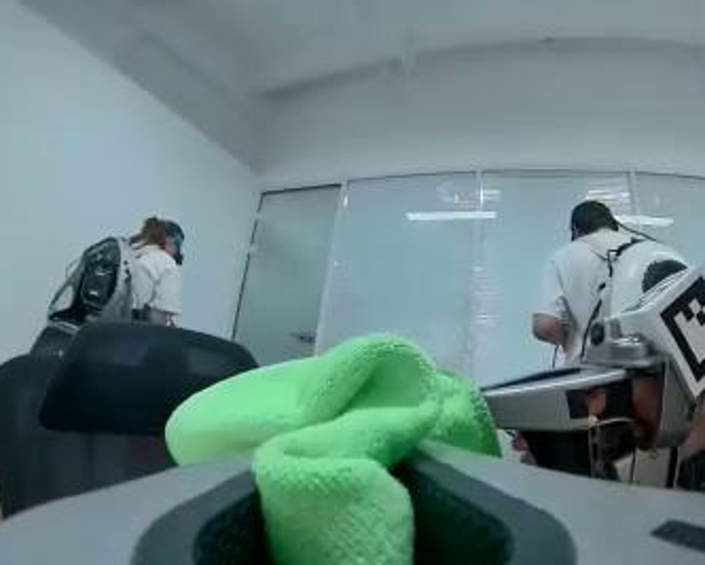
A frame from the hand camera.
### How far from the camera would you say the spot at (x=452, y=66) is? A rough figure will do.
2.5 m

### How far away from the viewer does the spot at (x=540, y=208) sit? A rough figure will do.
2.0 m

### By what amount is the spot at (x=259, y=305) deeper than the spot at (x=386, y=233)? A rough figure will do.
0.4 m

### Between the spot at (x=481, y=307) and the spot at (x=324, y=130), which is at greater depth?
The spot at (x=324, y=130)

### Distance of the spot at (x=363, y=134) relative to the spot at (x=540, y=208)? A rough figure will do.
1.6 m

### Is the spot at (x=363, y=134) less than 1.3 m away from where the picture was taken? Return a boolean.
False

